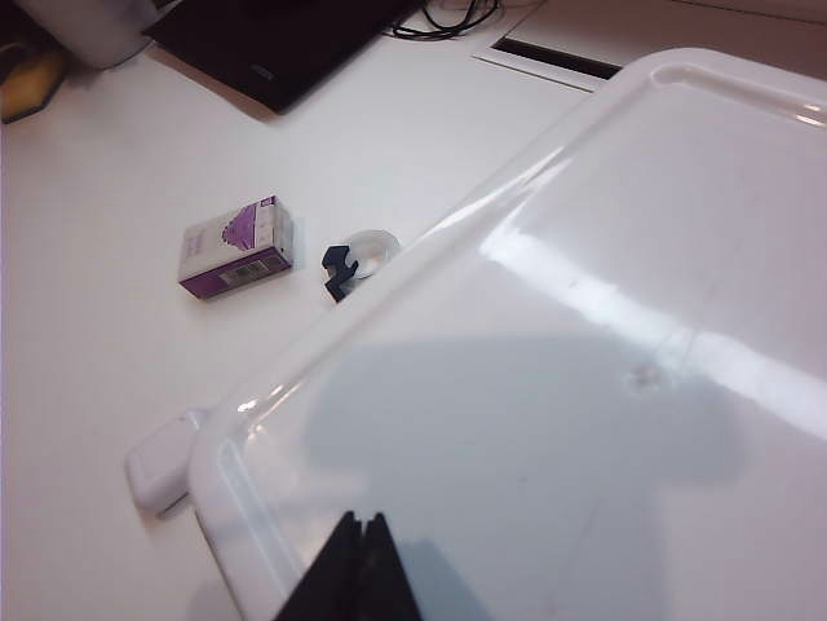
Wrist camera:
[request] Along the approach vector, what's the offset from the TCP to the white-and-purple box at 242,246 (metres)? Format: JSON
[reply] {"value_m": 0.293}
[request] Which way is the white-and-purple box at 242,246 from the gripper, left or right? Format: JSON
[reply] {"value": "left"}
